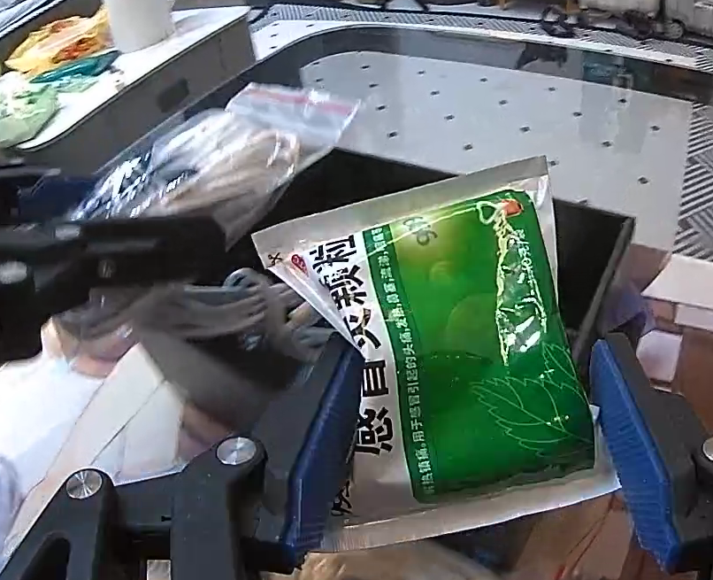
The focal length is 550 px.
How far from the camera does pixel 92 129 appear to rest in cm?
83.4

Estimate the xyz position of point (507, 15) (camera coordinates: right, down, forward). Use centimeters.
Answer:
(52.2, -99.7, 174.5)

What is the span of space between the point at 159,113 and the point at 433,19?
1.308 metres

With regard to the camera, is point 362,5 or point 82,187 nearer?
point 82,187

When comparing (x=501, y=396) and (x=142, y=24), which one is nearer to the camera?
(x=501, y=396)

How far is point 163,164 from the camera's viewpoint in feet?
0.530

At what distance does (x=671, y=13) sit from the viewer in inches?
55.69

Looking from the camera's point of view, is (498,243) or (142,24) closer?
(498,243)

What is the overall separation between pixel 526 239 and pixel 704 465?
6.2 cm

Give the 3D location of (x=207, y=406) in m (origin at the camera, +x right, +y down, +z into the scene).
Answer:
(-0.068, 0.052, 0.235)

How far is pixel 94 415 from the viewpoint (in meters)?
0.255

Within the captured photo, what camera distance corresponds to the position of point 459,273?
11.1cm

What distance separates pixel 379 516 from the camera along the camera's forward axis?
0.106m

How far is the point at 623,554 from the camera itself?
164 mm

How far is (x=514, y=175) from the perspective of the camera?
0.120 meters

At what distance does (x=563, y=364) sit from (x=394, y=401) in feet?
0.115

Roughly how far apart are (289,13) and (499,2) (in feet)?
3.014

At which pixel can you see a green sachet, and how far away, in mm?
[452, 327], 107 mm
